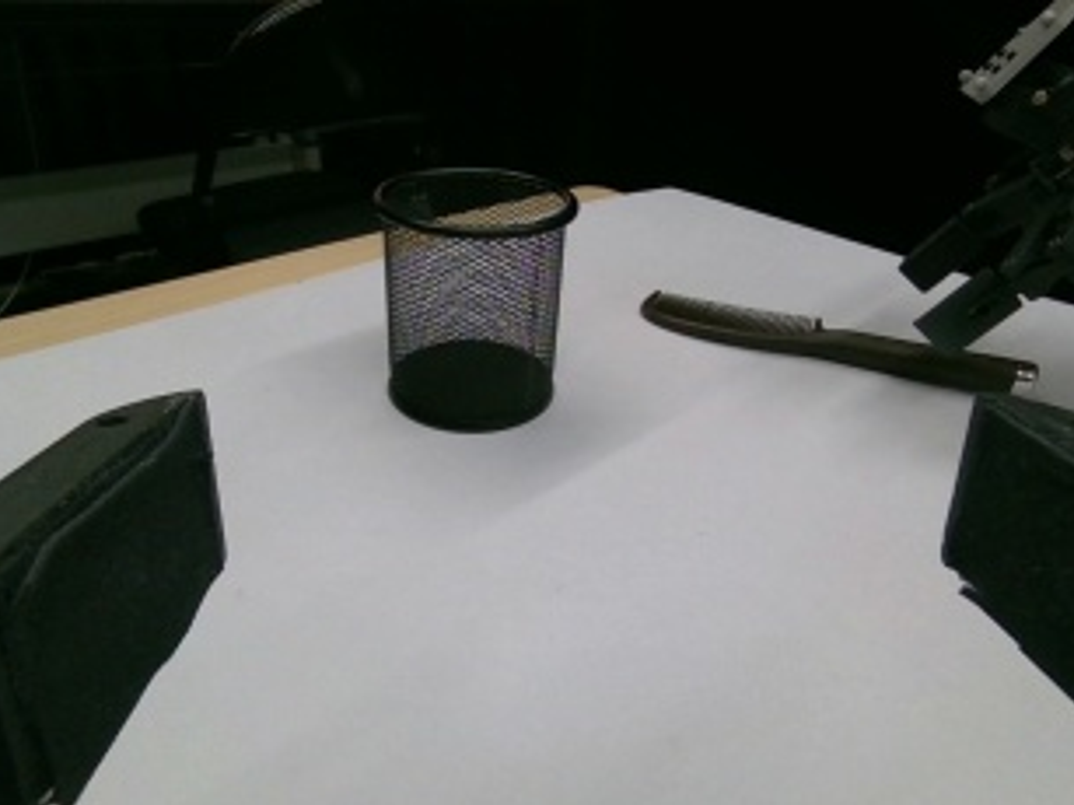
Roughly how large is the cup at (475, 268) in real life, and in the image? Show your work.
Real size: about 12.6 cm
Edge pixels: (475, 169), (475, 428)
Size in pixels = 428 - 169 = 259 px
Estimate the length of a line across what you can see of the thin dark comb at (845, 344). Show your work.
Real size: about 21.4 cm
Edge pixels: (642, 305), (1029, 381)
Size in pixels = sqrt((1029 - 642)^2 + (381 - 305)^2) = 394 px
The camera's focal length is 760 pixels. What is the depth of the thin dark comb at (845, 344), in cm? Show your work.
Distance = focal length * real size / size in pixels = 760 * 21.4 / 394 = 41.3 cm
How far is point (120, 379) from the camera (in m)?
0.377
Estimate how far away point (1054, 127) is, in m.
0.337
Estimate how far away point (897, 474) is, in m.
0.346
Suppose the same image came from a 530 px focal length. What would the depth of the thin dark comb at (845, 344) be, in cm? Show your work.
Distance = focal length * real size / size in pixels = 530 * 21.4 / 394 = 28.8 cm
